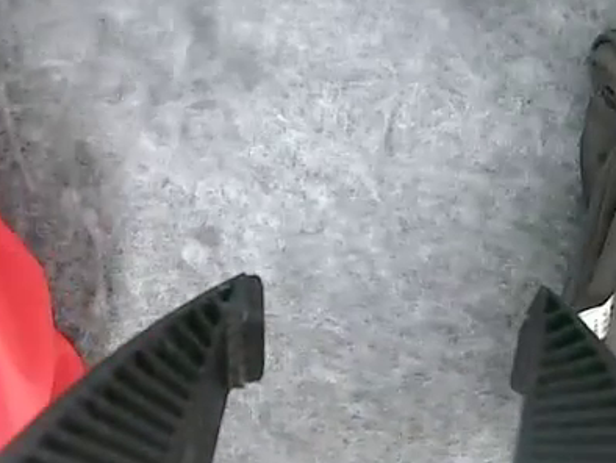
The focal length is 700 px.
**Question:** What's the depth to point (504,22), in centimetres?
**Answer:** 19.4 cm

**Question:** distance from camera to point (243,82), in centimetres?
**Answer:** 20.1 cm

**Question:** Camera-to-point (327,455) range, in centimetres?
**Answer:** 26.1 cm

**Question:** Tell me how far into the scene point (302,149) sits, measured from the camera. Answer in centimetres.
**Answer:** 21.0 cm

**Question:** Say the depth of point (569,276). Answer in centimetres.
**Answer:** 22.5 cm

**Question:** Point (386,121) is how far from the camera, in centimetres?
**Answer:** 20.6 cm

